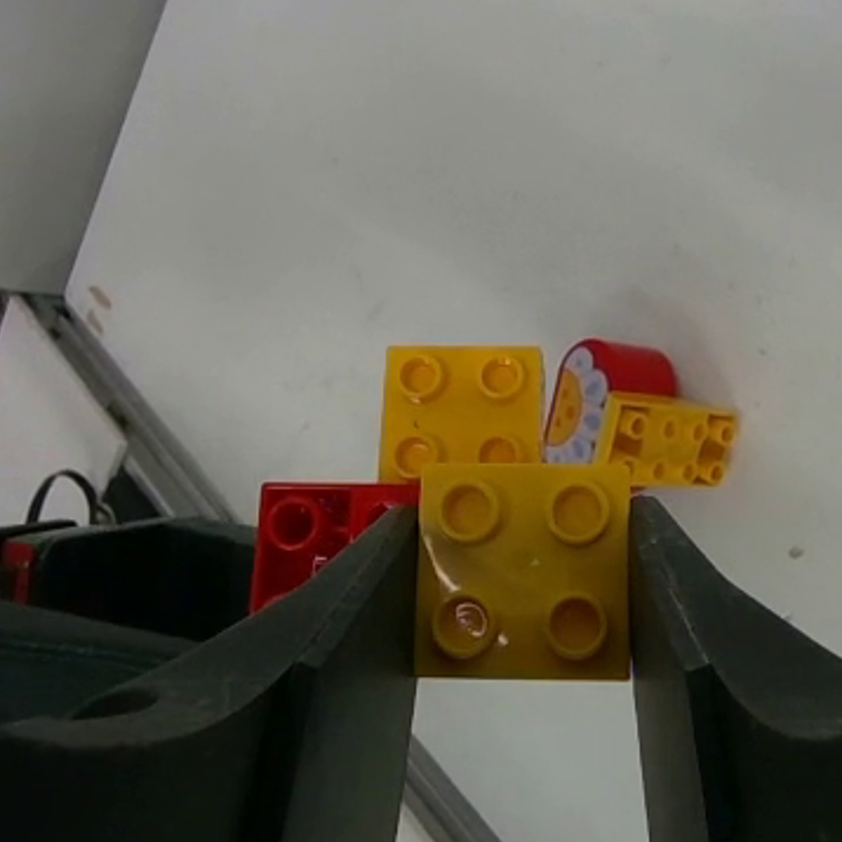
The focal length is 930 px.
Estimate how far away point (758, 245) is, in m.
0.36
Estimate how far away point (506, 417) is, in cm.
18.2
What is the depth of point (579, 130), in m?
0.41
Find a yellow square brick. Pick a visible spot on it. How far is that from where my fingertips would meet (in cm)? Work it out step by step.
Where the fingertips would meet: at (527, 520), depth ≈ 14.9 cm
Yellow square brick: at (525, 544), depth ≈ 13.8 cm
Forward = object depth − fingertip depth = 13.8 − 14.9 = -1.1 cm
Right of the fingertips ≈ 0.0 cm
Down from the fingertips ≈ 0.2 cm
Distance = √(forward² + right² + down²) = √((-1.1)² + 0.0² + 0.2²) = 1.1 cm
